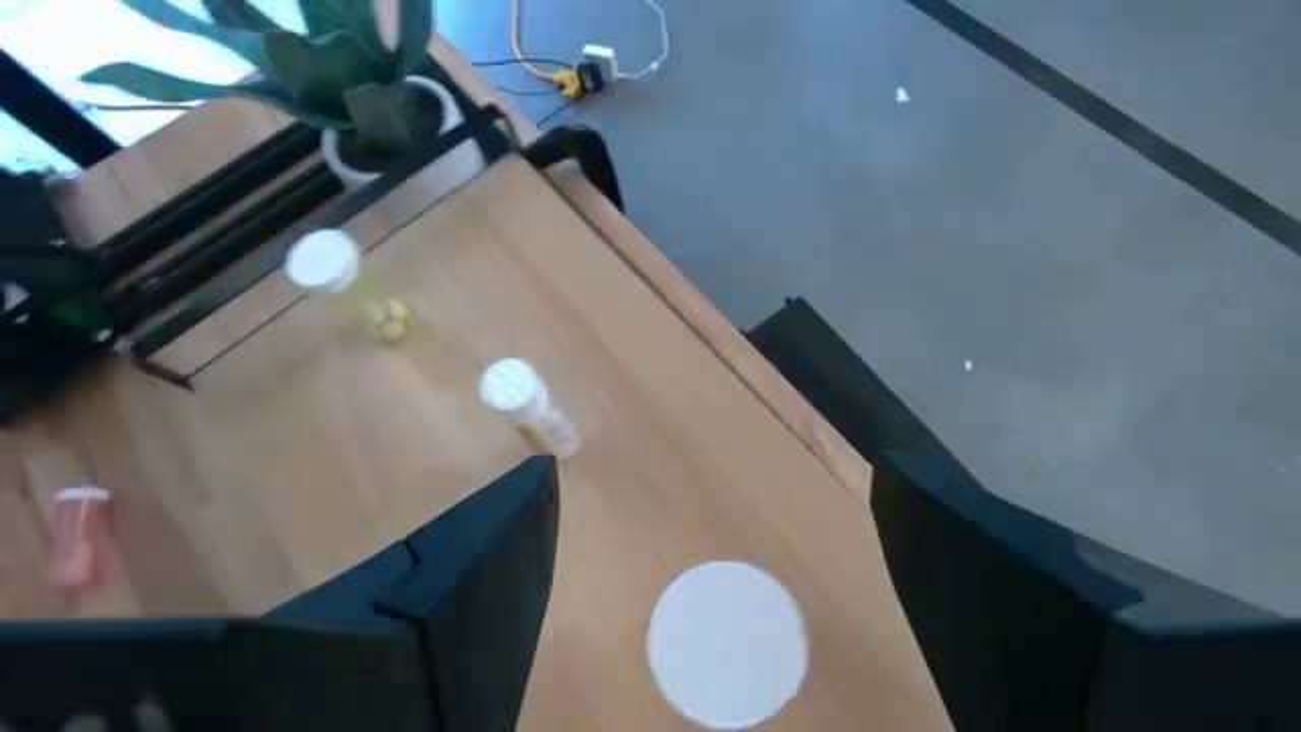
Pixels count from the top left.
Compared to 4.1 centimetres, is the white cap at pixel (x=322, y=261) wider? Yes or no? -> no
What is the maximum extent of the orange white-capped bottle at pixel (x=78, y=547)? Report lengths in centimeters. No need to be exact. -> 6 centimetres
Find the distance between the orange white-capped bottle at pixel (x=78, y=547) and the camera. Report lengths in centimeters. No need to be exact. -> 43 centimetres
